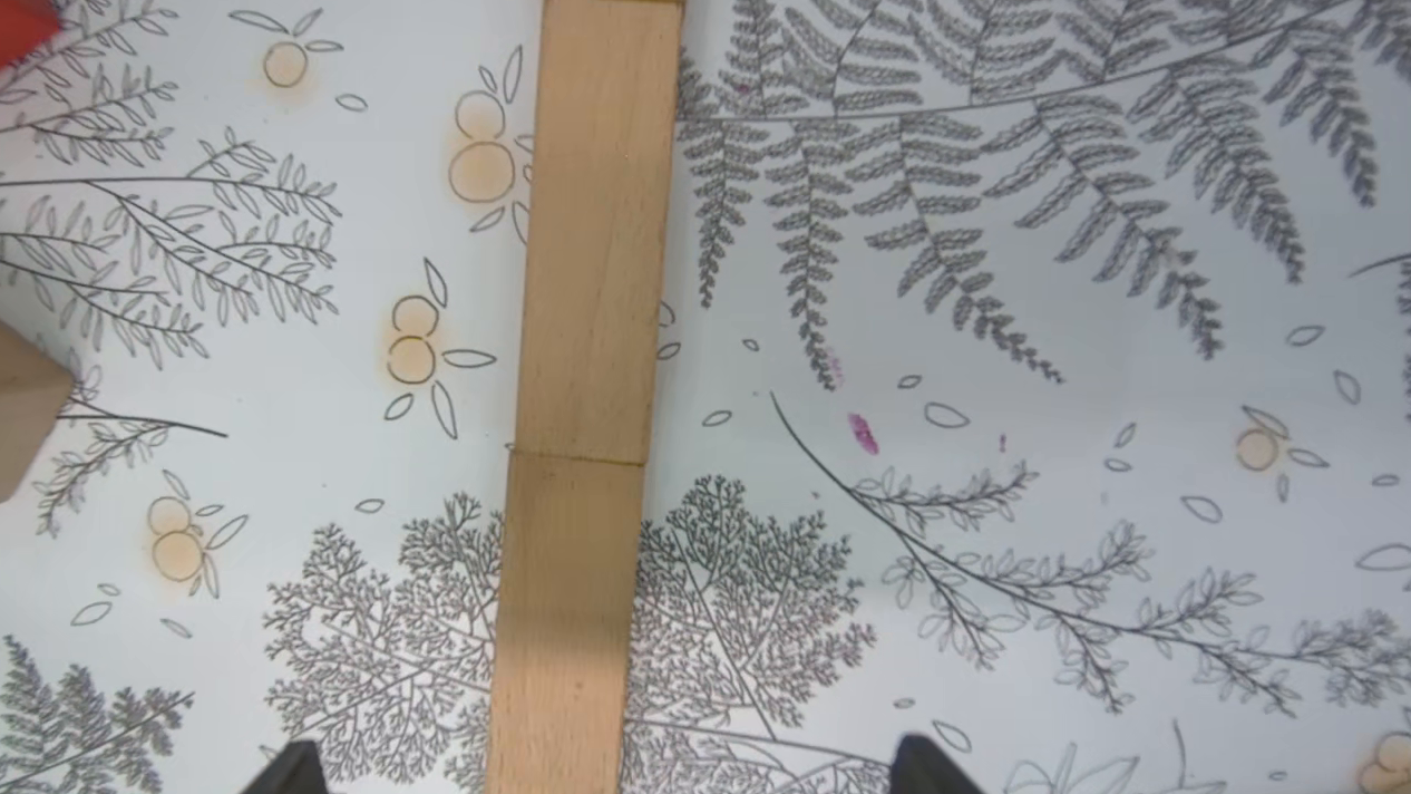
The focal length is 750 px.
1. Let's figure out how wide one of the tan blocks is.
roughly 2.3 cm
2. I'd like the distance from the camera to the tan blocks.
About 13.1 cm from the camera.
